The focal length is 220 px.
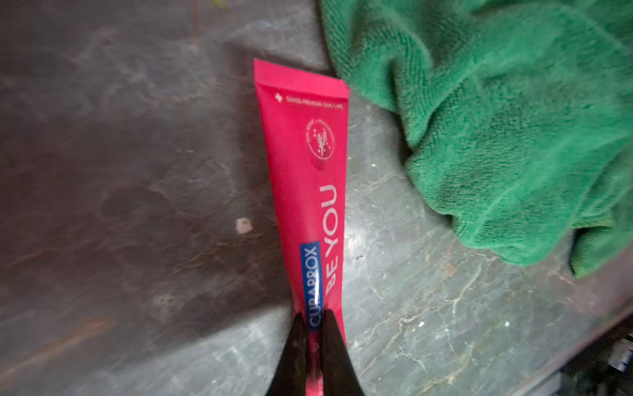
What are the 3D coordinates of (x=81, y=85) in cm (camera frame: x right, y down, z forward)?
(-7.8, -3.5, 7.4)

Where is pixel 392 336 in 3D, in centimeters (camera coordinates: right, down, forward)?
(5.1, 8.6, 14.6)

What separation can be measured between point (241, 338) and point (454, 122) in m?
0.137

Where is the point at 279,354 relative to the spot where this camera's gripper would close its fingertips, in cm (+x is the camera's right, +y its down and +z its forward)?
(-1.9, 2.9, 2.3)

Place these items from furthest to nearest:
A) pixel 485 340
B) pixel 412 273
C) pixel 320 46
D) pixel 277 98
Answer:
pixel 485 340 > pixel 412 273 > pixel 320 46 > pixel 277 98

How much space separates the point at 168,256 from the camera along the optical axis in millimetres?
92

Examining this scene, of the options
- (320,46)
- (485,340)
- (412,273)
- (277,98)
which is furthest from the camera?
(485,340)

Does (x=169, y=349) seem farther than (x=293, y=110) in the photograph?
Yes

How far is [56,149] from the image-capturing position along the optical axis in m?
0.075

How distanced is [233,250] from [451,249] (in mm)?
140

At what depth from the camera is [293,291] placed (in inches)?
3.38

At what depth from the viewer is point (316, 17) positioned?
3.77 inches

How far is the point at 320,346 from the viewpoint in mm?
84

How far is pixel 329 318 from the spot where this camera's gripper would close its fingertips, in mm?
13

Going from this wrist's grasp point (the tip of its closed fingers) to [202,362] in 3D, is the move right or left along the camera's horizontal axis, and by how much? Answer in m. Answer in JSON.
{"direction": "left", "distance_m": 0.053}

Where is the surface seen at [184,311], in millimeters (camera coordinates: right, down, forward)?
(-57, 48, 98)

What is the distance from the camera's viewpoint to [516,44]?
0.087 meters

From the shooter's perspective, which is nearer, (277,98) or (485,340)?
(277,98)

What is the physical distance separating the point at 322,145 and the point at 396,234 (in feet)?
0.254

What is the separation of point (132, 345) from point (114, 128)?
83 mm

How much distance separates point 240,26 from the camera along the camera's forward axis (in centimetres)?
8.7

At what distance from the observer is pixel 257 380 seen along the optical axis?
0.117m

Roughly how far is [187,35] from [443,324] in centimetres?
21.7

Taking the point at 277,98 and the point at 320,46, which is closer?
the point at 277,98

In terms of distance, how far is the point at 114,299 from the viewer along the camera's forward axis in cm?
8.8

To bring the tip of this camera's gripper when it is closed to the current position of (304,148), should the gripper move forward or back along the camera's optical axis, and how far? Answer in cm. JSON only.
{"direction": "back", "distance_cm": 1.8}
